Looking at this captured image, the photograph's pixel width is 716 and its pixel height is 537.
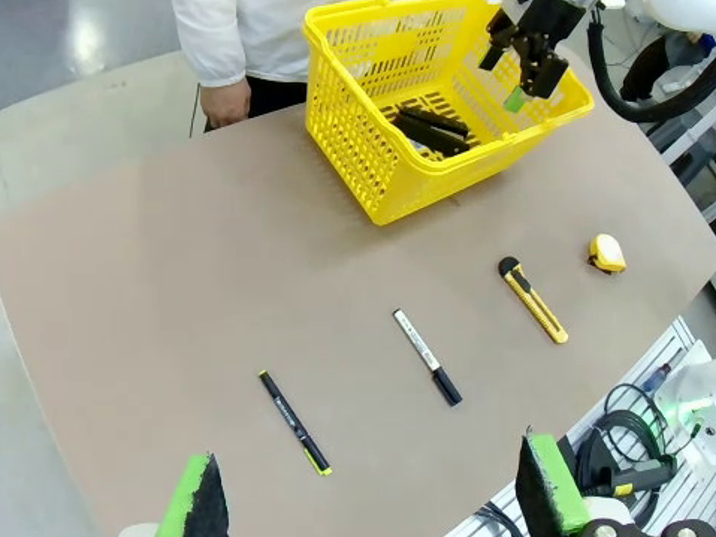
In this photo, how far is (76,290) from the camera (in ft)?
1.848

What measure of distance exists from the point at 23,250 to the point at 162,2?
1957 mm

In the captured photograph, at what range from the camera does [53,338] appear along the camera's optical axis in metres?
0.531

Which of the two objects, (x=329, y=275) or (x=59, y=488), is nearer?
(x=329, y=275)

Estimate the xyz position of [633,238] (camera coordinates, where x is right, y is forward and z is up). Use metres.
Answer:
(0.491, 0.881, 0.057)

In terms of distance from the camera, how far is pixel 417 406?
627mm

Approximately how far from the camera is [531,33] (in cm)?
57.2

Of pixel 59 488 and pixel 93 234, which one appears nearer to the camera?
pixel 93 234

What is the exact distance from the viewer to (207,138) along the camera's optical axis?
2.302 ft

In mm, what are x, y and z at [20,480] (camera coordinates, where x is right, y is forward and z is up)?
(-880, 1143, -550)

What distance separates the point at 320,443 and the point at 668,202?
33.35 inches

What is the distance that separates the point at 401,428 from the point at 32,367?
0.427 meters

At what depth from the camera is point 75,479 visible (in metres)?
0.479

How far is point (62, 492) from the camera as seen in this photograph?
116.7cm

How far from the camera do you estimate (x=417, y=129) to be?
78.7 centimetres

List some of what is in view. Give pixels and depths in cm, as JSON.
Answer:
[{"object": "basket", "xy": [359, 121], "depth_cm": 60.3}]

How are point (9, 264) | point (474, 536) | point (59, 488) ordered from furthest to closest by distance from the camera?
point (59, 488) > point (474, 536) > point (9, 264)

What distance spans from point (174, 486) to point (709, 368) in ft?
3.113
